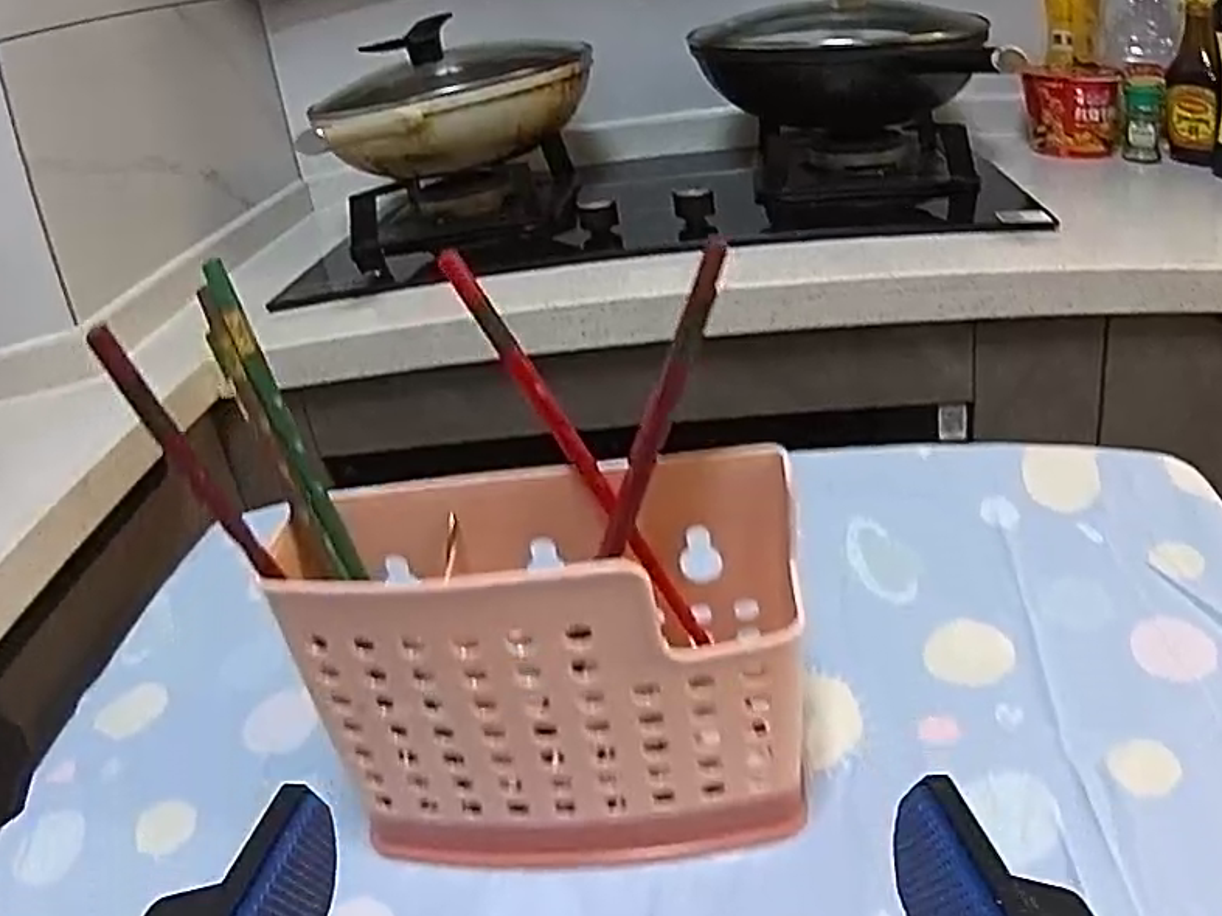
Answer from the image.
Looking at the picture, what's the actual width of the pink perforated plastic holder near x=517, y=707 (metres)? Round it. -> Close to 0.18 metres.
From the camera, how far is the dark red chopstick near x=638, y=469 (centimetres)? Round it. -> It's about 32 centimetres away.
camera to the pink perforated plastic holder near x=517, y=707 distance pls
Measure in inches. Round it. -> The depth is 13 inches.
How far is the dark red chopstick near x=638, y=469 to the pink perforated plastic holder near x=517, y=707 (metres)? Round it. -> Somewhere around 0.09 metres.
